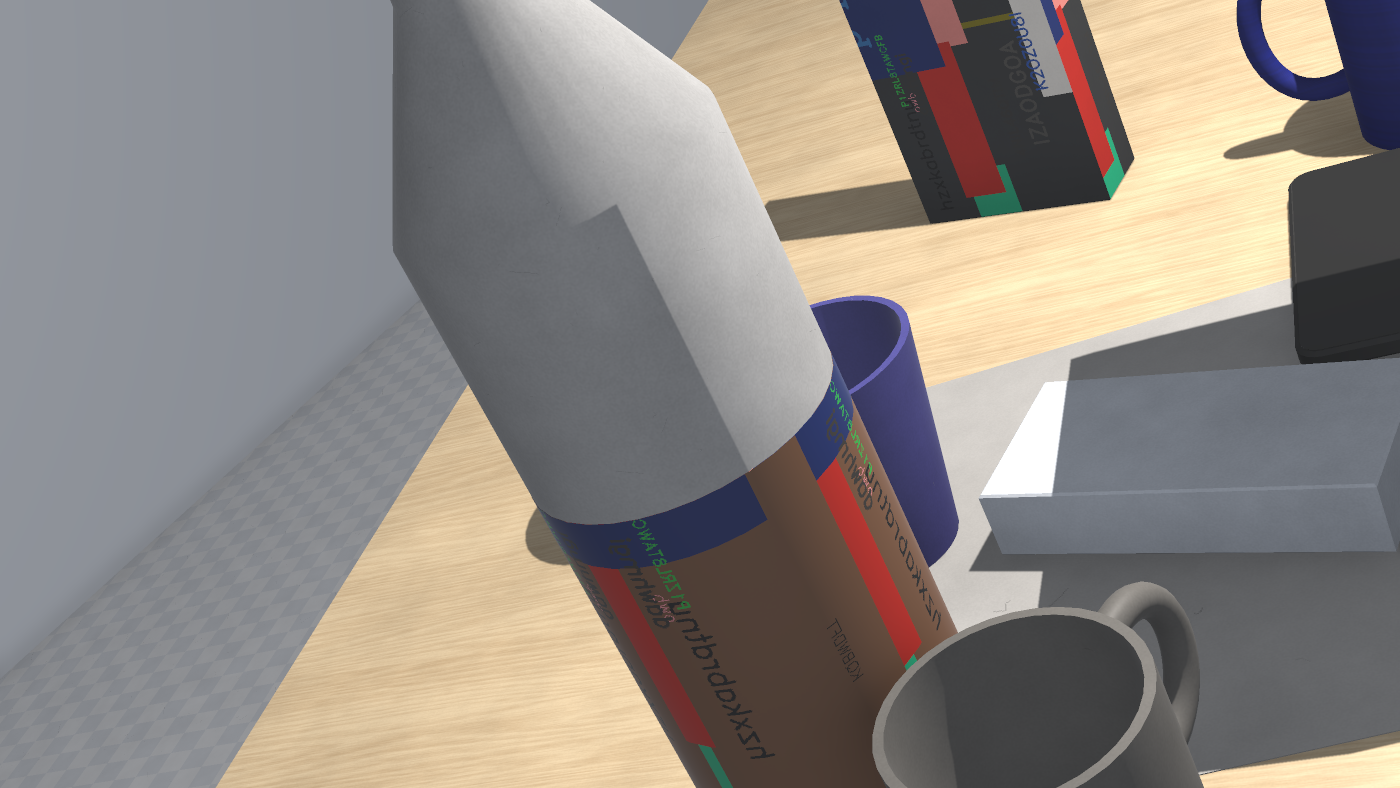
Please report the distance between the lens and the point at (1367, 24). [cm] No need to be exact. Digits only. 74
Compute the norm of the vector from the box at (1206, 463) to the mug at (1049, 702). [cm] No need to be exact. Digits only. 14
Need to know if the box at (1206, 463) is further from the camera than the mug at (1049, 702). yes
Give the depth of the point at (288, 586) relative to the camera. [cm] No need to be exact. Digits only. 266
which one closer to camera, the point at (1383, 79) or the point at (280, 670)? point at (1383, 79)
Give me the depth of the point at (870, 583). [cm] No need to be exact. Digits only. 48
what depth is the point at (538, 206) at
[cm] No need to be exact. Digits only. 42
